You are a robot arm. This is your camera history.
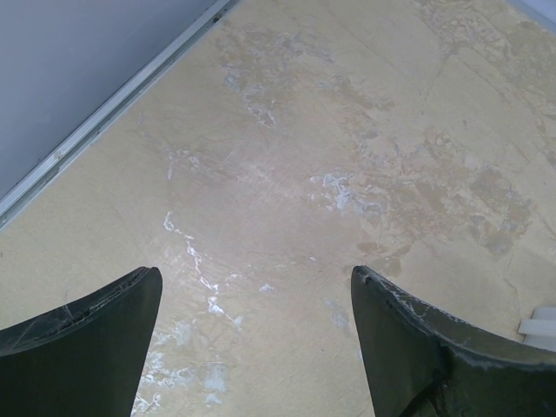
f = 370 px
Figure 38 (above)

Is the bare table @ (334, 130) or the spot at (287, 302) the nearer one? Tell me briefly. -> The spot at (287, 302), it seems.
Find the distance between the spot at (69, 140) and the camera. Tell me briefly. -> Maybe 37.0 cm.
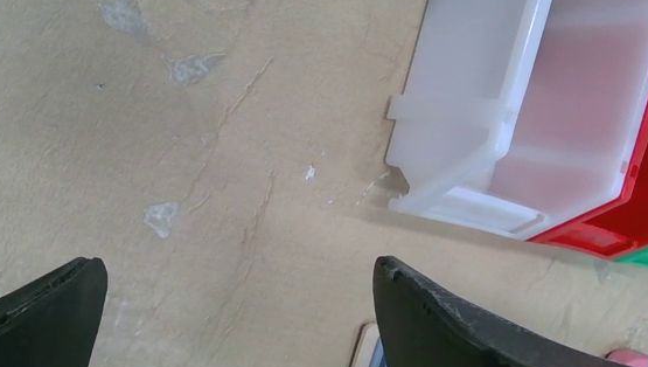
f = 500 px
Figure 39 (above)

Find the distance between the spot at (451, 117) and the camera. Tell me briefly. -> 26.2 cm, roughly.
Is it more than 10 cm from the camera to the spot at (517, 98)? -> Yep
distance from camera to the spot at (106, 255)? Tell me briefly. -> 21.7 cm, roughly.
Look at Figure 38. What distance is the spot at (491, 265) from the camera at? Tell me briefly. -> About 37.0 cm from the camera.
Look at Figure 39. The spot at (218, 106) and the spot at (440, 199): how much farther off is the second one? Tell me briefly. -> Around 3.9 cm deeper.
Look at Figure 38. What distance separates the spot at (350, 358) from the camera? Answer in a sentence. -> The camera is 33.1 cm from the spot at (350, 358).
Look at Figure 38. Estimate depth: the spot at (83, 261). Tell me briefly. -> Roughly 32.7 cm from the viewpoint.
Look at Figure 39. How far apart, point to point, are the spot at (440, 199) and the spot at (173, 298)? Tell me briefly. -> Estimated: 14.8 cm.
